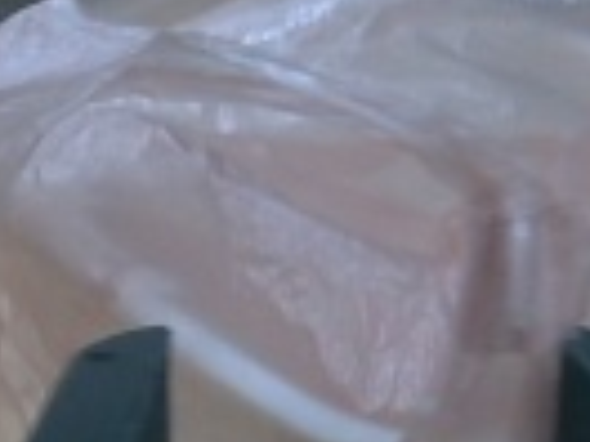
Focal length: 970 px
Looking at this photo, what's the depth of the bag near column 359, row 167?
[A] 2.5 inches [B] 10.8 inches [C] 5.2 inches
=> [C]
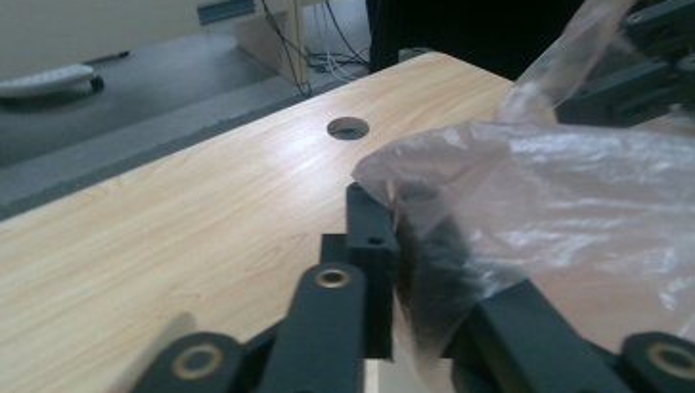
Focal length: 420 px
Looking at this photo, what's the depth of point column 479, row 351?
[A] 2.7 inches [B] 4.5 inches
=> [A]
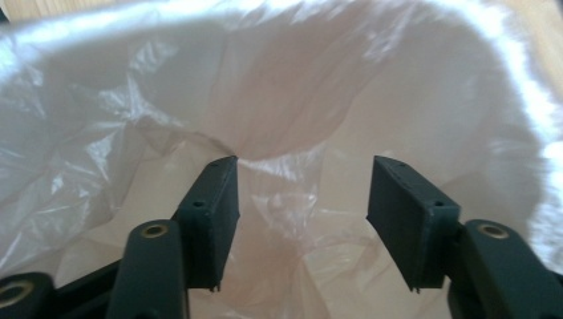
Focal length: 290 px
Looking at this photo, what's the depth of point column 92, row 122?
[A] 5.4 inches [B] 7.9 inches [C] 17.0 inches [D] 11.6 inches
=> [B]
